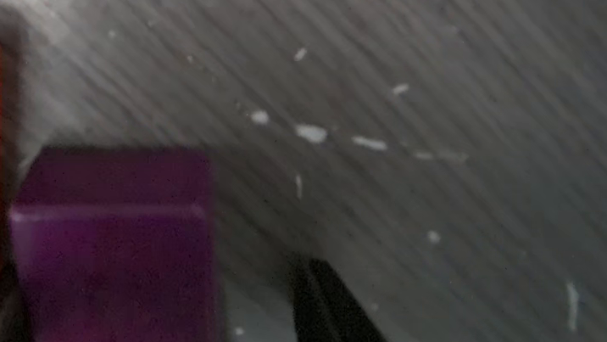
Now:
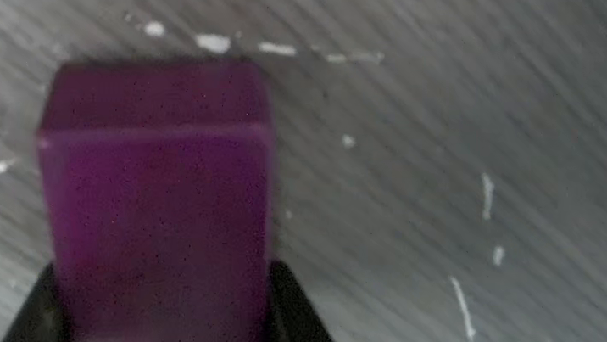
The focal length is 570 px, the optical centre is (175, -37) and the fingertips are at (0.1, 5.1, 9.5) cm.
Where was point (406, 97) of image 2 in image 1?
[490, 198]
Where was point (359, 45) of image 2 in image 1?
[445, 144]
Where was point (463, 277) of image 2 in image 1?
out of view
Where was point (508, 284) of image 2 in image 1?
out of view
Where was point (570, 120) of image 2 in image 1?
out of view
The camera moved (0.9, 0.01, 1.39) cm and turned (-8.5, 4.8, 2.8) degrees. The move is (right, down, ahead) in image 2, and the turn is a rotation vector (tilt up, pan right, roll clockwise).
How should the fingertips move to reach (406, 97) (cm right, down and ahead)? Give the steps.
In image 1: (490, 198)
Lens distortion: small, but non-square pixels can throw off triangulation
Depth ≈ 7.9 cm
Right of the camera ≈ 3.2 cm
Down from the camera ≈ 1.7 cm
Offset = (right, down, depth) - fingertips = (3.2, 1.7, 7.9) - (0.1, 5.1, 9.5) = (3.1, -3.4, -1.6) cm
Would closing now pinch that exact spot? no
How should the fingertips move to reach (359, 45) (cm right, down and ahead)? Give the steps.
In image 1: (445, 144)
Lens distortion: small
With the camera's turn undone = (445, 144) rotated by (8.5, -4.8, -2.8) degrees = (387, 39)
Disparity in x = 387 - 359 = 28 px
Pixels from centre = 387 - 175 = 212 px
Depth = (focal length · move right - pixels from centre · move ahead) / disparity = (570 · 0.9 - 212 · 1.39) / 28 = (513 - 294.68) / 28 = 218.32 / 28 = 7.8 cm
Right of the camera = (x - centre x) · depth / focal length = (359 - 175) · 7.8 / 570 = 2.5 cm
Down from the camera = (y - centre y) · depth / focal length = (45 - (-37)) · 7.8 / 570 = 1.1 cm
Offset = (right, down, depth) - fingertips = (2.5, 1.1, 7.8) - (0.1, 5.1, 9.5) = (2.4, -4.0, -1.7) cm
Would closing now pinch that exact spot? no
